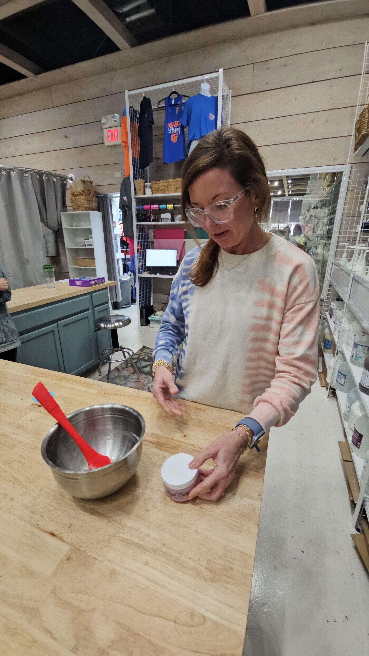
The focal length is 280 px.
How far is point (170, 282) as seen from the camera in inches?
159

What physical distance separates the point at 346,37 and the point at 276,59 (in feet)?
2.15

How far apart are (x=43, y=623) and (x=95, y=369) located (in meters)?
2.96

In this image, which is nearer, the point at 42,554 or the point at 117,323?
the point at 42,554

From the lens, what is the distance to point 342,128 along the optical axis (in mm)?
2898

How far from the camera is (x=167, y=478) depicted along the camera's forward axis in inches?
23.0

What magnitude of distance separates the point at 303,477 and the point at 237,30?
14.3 ft

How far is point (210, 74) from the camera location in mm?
2867

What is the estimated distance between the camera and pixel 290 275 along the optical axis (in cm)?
81

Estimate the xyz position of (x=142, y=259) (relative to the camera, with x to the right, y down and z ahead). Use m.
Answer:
(-0.57, -0.93, 3.75)

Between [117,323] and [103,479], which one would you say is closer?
[103,479]

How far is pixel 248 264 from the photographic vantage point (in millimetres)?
873

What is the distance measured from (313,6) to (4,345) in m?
4.14

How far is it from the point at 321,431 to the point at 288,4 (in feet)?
13.2

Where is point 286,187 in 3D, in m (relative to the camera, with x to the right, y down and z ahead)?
(1.19, -1.63, 3.21)

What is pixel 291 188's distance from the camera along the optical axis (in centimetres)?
320

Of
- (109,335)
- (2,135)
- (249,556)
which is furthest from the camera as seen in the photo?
(2,135)

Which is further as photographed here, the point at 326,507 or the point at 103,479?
the point at 326,507

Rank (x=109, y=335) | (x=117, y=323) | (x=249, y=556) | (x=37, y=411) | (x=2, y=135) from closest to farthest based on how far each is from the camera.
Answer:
(x=249, y=556) → (x=37, y=411) → (x=117, y=323) → (x=109, y=335) → (x=2, y=135)

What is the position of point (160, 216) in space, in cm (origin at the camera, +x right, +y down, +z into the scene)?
(-32, -151, 376)

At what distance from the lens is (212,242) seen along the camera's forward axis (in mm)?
943

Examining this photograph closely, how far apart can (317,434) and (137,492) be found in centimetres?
193

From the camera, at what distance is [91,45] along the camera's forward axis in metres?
3.50
